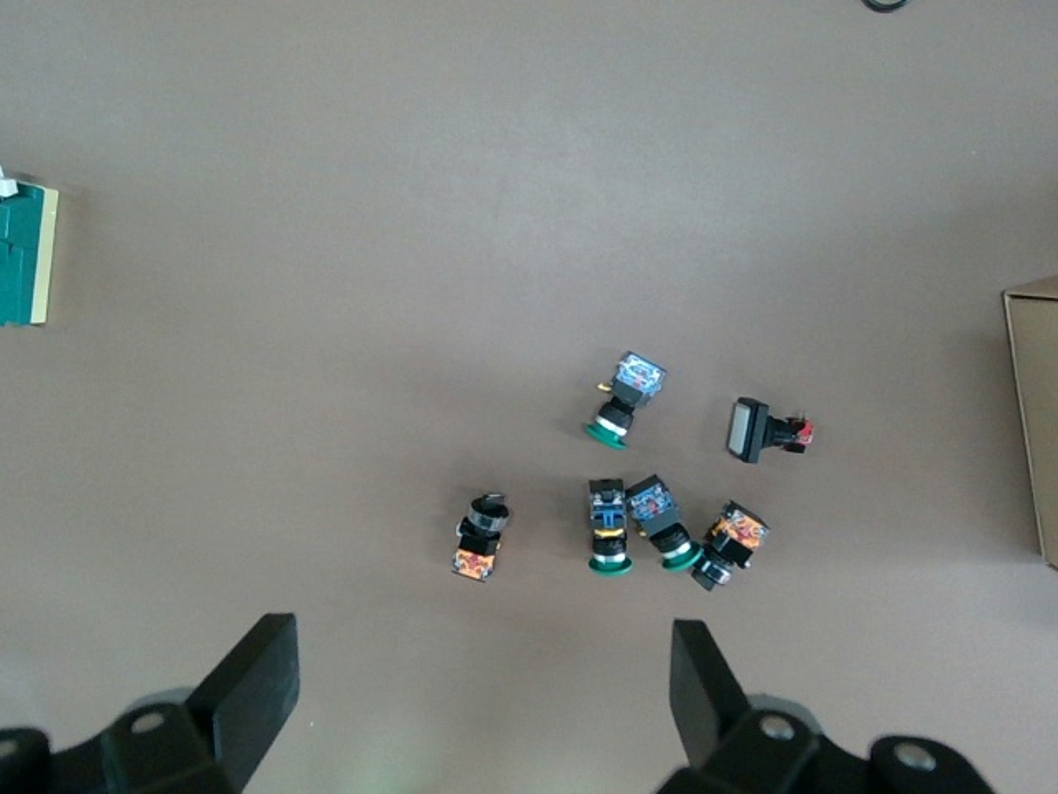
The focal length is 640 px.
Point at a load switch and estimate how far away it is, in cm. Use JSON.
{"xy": [25, 257], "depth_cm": 54.5}
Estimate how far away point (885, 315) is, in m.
0.531
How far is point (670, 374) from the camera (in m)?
0.552
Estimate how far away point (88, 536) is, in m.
0.617
